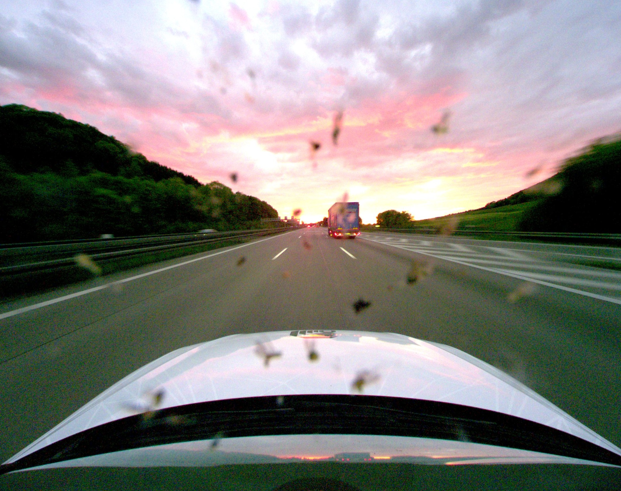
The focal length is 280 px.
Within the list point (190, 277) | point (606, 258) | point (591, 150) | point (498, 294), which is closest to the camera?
point (498, 294)

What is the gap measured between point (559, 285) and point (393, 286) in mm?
3858

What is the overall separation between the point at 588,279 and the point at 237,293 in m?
8.77

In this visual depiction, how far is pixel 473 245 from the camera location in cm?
1840

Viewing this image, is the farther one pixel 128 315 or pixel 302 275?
pixel 302 275

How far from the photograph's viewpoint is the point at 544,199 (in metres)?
23.7

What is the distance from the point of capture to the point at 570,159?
70.3 ft

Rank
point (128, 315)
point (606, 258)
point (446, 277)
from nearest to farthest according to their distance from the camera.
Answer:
point (128, 315)
point (446, 277)
point (606, 258)

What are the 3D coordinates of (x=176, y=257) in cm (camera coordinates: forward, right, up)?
(1496, -710, -60)

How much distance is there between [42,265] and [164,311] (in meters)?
4.71

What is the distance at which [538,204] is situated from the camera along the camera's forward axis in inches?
956

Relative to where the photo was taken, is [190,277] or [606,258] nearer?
[190,277]

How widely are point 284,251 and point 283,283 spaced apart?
9.47 m

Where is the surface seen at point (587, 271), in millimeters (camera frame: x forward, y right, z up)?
(8460, 8192, -723)

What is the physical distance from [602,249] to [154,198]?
72.5 m

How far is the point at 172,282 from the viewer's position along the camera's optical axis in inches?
312

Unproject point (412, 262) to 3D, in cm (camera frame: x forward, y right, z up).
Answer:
(1100, 397, -63)

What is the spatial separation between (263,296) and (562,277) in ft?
25.7

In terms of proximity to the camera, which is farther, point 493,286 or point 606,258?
point 606,258

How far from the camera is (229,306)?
17.8ft

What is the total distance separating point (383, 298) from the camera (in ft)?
18.9

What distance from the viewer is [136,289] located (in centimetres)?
717

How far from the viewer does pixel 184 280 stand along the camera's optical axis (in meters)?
8.31
